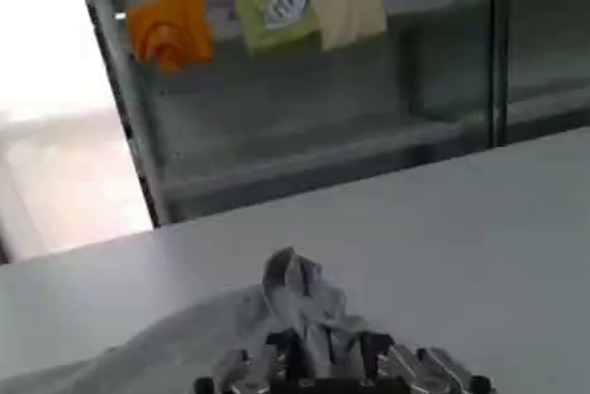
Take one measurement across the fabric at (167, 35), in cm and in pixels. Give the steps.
True size ≈ 17.9 cm
Edge pixels: (132, 43), (207, 27)
Size in the image = √((207 - 132)² + (43 - 27)²) = 77 px
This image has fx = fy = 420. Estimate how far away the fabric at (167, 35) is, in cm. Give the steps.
Depth = focal length × true size / size in the image = 420 × 17.9 / 77 = 97.6 cm
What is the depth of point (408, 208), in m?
0.510
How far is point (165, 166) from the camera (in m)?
1.319
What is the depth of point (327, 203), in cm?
57.8
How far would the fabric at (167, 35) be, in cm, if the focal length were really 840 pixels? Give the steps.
Depth = focal length × true size / size in the image = 840 × 17.9 / 77 = 195.3 cm
